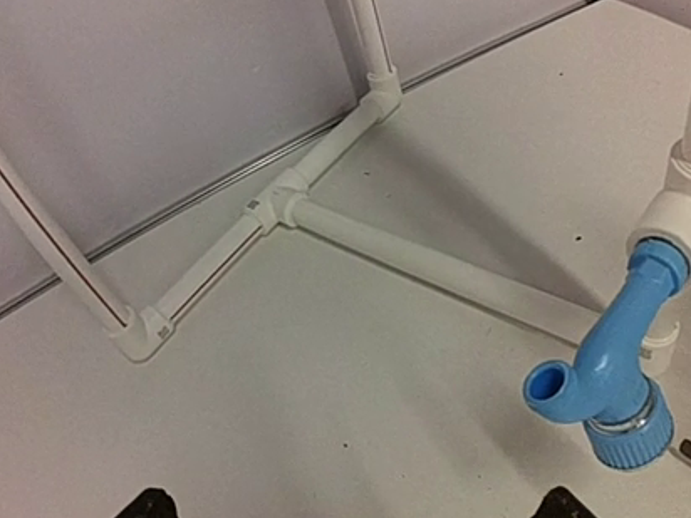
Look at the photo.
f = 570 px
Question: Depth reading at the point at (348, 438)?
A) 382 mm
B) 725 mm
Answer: A

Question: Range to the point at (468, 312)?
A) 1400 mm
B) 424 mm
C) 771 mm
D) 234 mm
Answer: B

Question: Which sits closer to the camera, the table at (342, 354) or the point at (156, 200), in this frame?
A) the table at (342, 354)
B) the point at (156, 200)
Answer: A

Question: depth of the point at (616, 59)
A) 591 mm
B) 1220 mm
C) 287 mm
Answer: A

